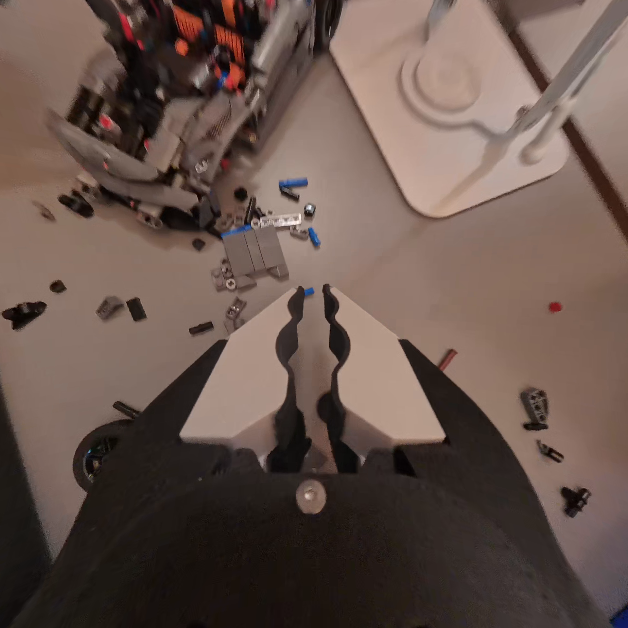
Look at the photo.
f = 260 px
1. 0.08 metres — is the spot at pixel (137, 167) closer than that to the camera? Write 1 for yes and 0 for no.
0
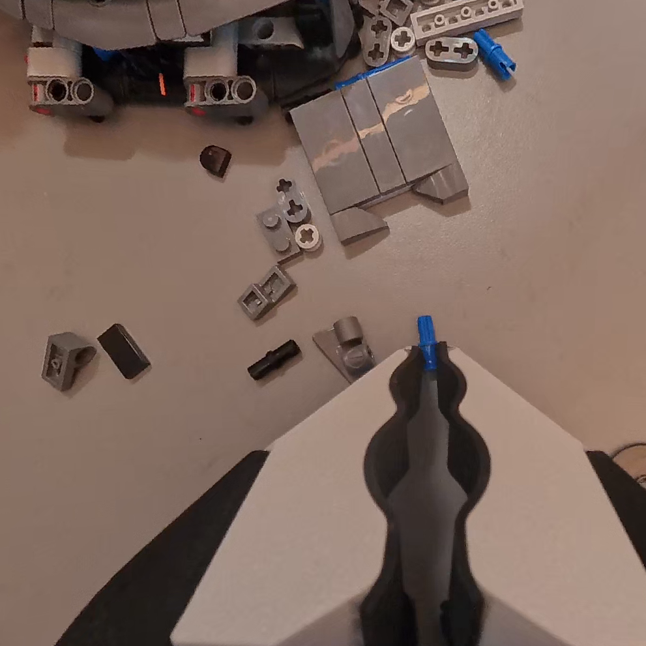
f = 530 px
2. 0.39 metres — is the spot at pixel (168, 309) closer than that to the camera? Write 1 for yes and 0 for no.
1
